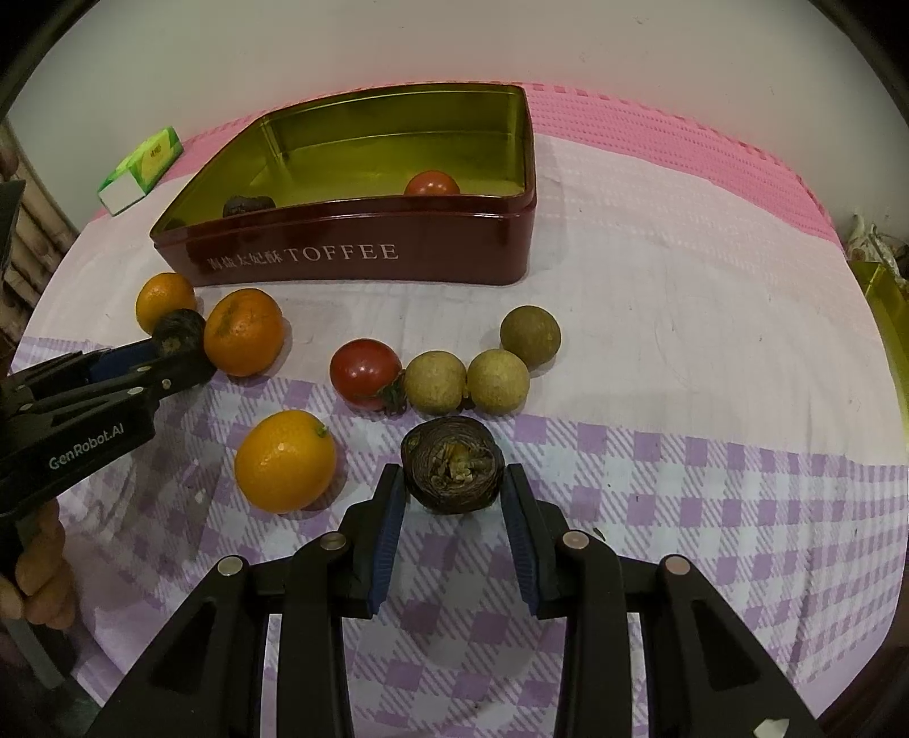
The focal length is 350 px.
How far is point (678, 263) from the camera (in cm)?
16.8
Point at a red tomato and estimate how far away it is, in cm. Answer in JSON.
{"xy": [427, 183], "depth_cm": 16.4}
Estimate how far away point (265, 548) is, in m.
0.12
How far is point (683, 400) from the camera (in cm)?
13.4
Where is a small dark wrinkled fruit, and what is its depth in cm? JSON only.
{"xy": [453, 460], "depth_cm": 11.1}
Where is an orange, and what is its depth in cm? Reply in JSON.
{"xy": [285, 460], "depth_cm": 10.6}
